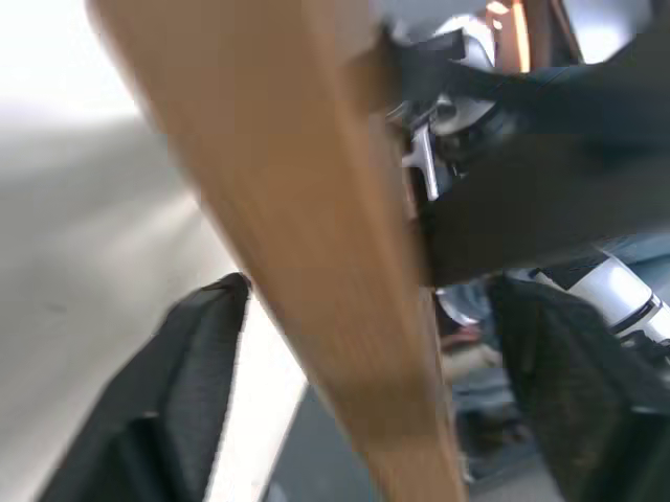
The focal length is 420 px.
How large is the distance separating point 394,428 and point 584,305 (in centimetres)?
4.5

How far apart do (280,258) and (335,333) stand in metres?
0.02

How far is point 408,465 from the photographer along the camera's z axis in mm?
97

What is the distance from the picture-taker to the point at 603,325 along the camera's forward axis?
7.0cm

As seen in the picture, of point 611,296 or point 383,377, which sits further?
point 611,296

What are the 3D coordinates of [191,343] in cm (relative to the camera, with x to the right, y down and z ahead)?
(-2.5, 1.6, 7.1)

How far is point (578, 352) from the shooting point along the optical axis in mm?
65

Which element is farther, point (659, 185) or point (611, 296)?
point (611, 296)

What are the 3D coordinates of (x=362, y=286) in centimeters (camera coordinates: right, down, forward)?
(0.5, 0.5, 6.8)

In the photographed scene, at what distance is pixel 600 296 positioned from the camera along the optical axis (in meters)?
0.30

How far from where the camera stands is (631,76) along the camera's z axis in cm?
7.4

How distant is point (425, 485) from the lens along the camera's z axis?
10.4 cm

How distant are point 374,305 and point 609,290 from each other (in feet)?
0.99

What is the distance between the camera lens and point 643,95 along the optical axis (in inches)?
2.84

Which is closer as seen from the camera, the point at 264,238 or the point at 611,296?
the point at 264,238

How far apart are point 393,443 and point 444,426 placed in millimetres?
13

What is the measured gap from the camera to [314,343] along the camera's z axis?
74 mm

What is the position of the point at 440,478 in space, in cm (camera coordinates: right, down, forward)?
(2.6, 5.6, 10.2)

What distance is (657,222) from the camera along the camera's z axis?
0.07m

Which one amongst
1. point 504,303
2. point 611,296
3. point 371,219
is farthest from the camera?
point 611,296

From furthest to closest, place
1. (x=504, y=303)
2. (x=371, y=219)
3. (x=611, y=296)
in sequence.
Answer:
(x=611, y=296)
(x=504, y=303)
(x=371, y=219)

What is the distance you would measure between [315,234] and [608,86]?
62mm

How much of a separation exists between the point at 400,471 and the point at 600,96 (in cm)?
9.2
